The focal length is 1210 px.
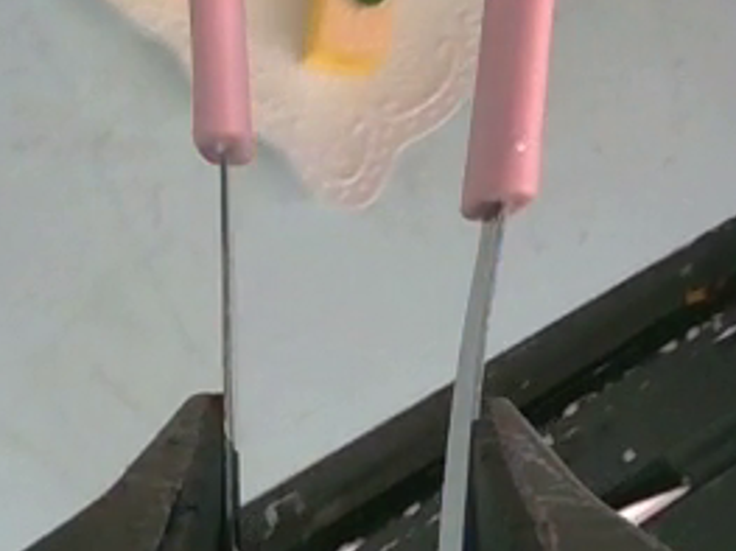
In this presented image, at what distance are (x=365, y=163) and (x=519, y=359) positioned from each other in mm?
107

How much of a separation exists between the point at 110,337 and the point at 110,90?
0.094 meters

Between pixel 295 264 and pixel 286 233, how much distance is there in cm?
1.3

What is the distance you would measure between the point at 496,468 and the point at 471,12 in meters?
0.400

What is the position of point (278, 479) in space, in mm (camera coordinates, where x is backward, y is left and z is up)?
(-468, 35, -79)

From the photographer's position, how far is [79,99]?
456 mm

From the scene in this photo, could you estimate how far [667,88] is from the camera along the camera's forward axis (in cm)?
53.4

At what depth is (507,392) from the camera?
1.646ft

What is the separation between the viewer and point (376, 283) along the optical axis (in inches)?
19.14

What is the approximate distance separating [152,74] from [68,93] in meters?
0.033

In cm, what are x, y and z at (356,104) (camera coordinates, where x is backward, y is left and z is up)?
(-47.7, 0.4, 6.8)

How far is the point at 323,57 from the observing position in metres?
0.461

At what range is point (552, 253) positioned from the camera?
1.675ft

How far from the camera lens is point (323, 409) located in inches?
18.74

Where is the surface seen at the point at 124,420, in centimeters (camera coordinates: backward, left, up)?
(-45.3, 9.1, -5.5)

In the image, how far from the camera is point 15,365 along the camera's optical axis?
0.442 m

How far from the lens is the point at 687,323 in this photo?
0.528 m
